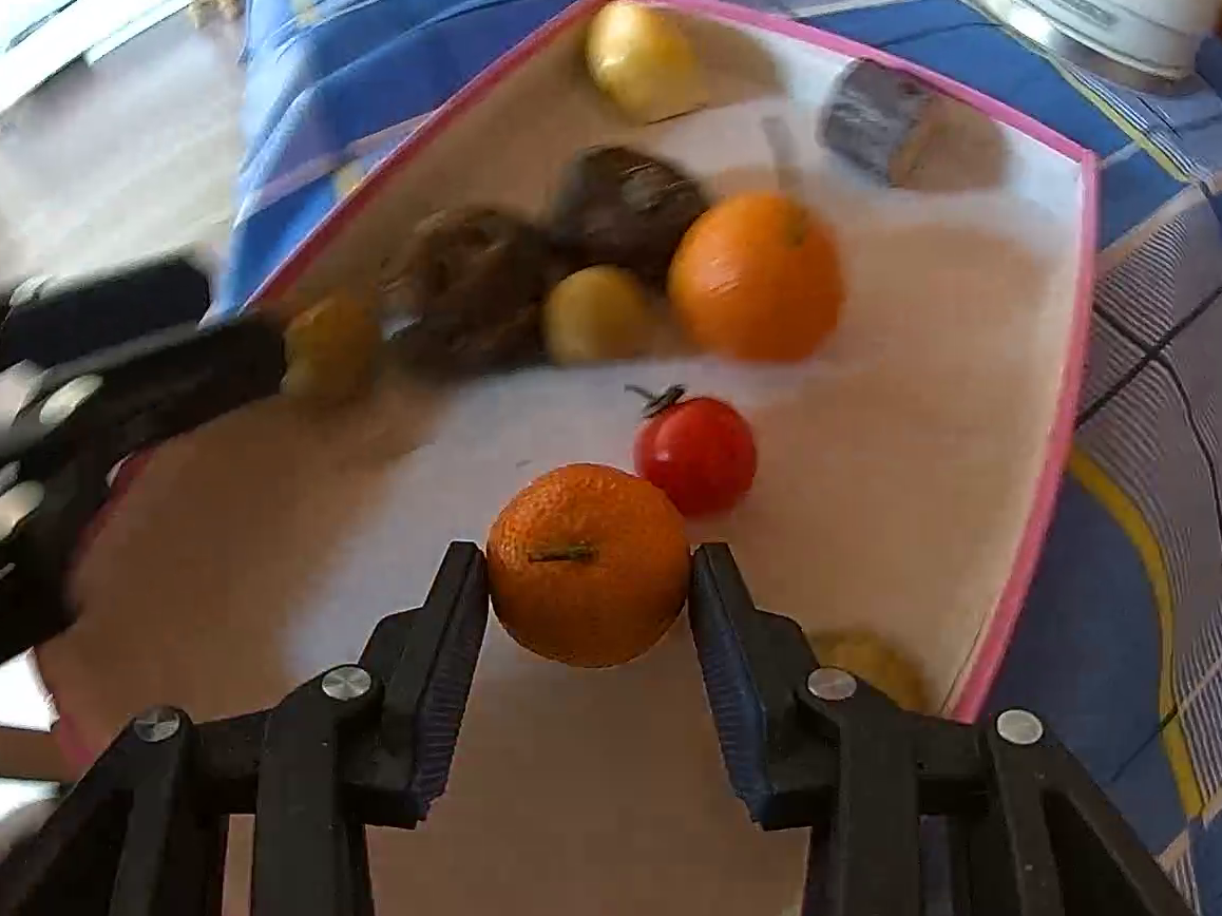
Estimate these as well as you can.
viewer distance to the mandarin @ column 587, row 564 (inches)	4.2
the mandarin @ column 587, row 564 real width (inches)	1.4
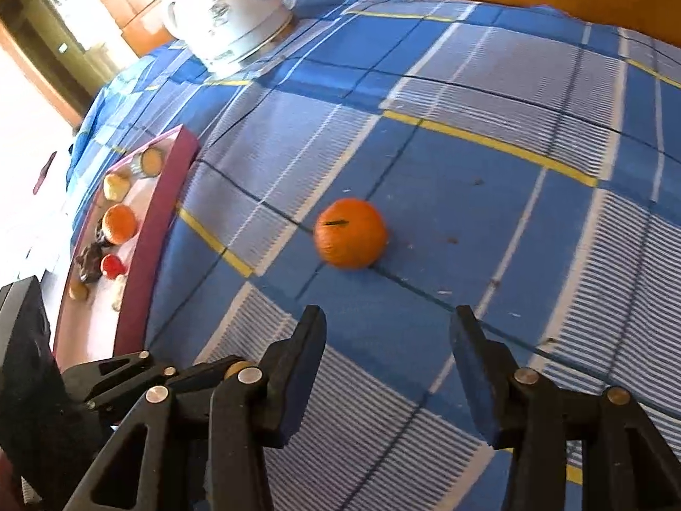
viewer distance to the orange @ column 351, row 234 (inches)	6.7
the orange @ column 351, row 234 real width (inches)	1.7
